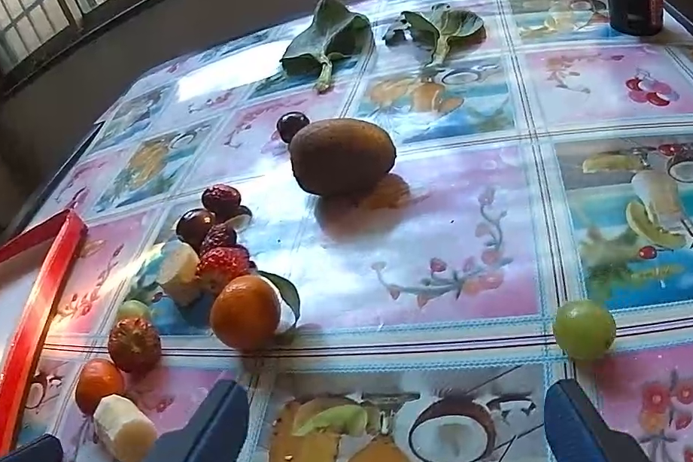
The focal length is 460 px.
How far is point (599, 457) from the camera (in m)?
0.080
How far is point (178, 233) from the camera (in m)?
0.280
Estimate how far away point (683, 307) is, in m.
0.170
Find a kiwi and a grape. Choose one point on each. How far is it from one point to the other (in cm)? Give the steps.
Kiwi: at (338, 156), depth ≈ 25.9 cm
Grape: at (585, 329), depth ≈ 16.3 cm
Difference in the image plane ≈ 13.5 cm
Depth difference = 25.9 - 16.3 = 9.6 cm
Total distance = sqrt(difference in the image plane^2 + depth difference^2) = sqrt(13.5^2 + 9.6^2) = 16.6 cm
